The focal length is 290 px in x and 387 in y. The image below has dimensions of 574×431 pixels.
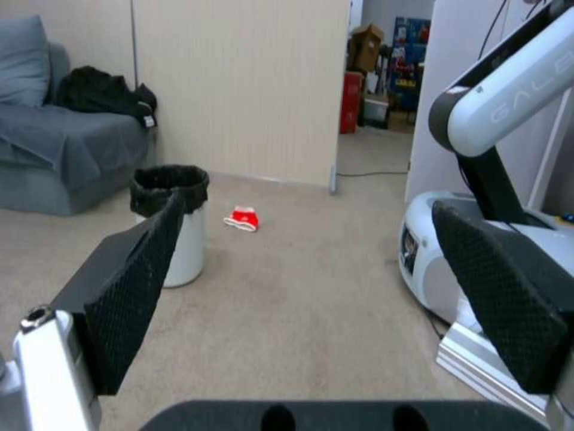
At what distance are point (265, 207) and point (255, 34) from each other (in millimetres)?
783

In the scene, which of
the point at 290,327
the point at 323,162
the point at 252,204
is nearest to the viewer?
the point at 290,327

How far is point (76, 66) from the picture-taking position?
183.9 cm

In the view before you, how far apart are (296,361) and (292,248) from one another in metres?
0.502

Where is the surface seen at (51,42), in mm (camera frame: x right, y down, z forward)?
(-1405, -764, 1718)

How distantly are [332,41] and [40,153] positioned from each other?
4.798ft

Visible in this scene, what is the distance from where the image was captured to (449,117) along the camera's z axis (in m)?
0.817

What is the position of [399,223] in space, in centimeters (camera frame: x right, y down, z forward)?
(56.7, 3.2, 150.7)

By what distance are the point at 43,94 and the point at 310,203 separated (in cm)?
157.0

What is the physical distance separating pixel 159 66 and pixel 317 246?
1333mm

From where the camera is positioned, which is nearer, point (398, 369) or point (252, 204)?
point (398, 369)

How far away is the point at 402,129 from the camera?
14.986ft

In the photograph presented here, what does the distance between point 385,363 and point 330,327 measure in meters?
0.161

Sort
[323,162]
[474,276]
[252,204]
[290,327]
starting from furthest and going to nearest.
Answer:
[323,162] → [252,204] → [290,327] → [474,276]

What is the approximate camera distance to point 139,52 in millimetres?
1789

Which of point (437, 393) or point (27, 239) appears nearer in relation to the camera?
point (437, 393)

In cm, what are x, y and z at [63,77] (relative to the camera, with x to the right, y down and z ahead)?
(-137.1, -62.9, 177.0)

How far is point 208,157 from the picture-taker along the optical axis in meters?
1.916

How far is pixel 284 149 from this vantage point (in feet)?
6.098

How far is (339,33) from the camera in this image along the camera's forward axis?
1.671 meters

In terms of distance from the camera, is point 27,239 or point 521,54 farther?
point 27,239

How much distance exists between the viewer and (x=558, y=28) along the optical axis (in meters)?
0.694

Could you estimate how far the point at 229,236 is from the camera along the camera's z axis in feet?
4.083
